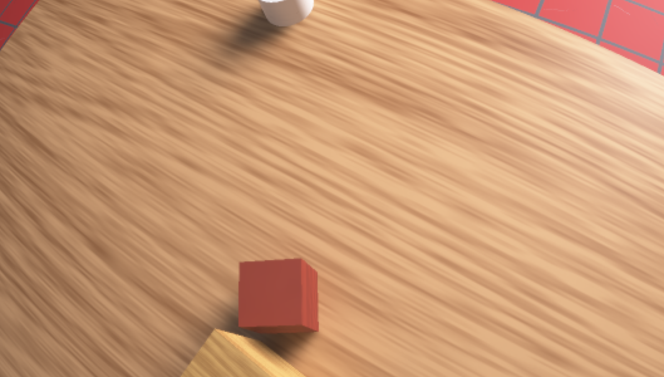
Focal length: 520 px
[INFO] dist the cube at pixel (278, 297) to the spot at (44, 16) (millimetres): 313
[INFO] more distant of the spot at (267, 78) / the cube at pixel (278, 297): spot at (267, 78)
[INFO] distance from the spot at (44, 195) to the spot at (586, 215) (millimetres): 304
